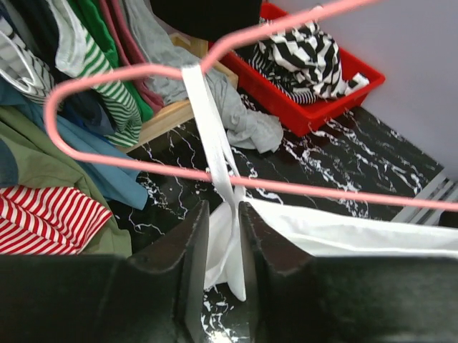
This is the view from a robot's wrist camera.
> which way does the grey fabric at <252, 128> need to move to get to the striped cloth at <53, 221>? left or right?
Options: right | left
left
> In this photo, which way must the striped cloth at <53, 221> travel vertically to reach the grey fabric at <252, 128>: up or down?
Options: down | up
up
> Is the grey fabric at <252, 128> a place that the striped cloth at <53, 221> reaches by moving closer to the camera or farther from the camera?
Options: closer | farther
farther
